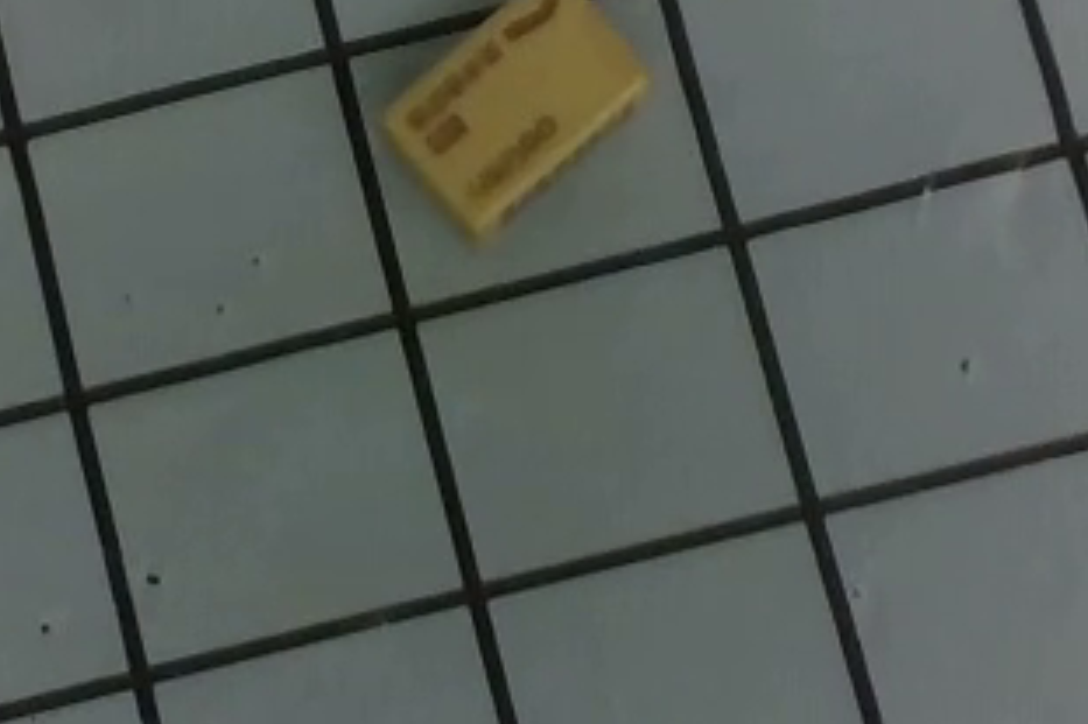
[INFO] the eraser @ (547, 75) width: 0.9 in
